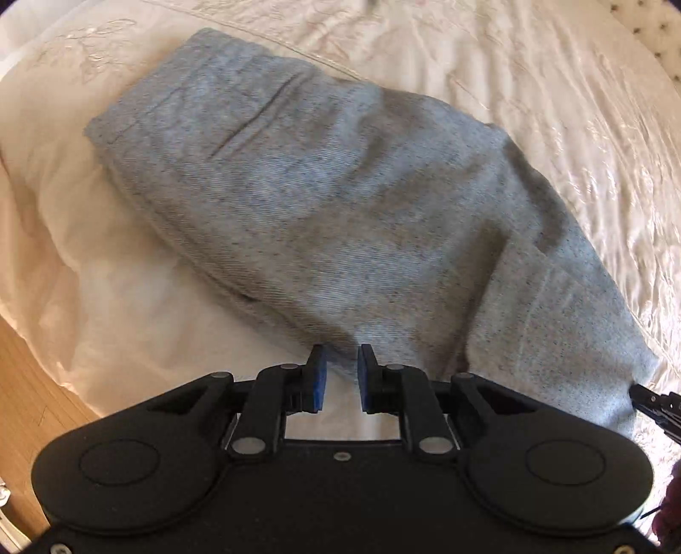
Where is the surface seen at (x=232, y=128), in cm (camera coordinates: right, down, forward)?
(-7.5, -10.2, 19.1)

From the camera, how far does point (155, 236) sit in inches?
7.05

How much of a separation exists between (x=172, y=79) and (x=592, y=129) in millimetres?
511

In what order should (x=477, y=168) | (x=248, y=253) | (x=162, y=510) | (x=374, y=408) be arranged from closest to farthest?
1. (x=162, y=510)
2. (x=374, y=408)
3. (x=248, y=253)
4. (x=477, y=168)

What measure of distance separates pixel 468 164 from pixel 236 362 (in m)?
0.220

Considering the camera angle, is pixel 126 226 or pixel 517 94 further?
pixel 517 94

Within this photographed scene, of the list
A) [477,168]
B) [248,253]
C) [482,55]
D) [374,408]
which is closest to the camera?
[374,408]

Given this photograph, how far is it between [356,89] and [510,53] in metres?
0.292

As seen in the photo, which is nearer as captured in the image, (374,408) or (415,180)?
(374,408)

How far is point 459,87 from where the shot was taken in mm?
273

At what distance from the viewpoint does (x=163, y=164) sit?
0.174 metres

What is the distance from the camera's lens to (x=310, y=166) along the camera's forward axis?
198 millimetres

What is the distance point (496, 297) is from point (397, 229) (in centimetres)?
8.5

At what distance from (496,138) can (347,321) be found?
0.221 metres

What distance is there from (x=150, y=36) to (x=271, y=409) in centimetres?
40.6

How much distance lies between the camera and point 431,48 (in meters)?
0.285

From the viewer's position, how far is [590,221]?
10.26 inches

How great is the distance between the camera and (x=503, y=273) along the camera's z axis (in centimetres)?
20.6

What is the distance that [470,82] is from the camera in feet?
0.908

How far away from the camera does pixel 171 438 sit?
5.7cm

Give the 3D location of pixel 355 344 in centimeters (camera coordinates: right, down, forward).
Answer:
(0.8, 3.6, 17.2)

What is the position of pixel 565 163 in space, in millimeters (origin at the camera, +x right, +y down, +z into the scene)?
(249, -128, 272)

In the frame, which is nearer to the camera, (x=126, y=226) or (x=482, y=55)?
(x=126, y=226)
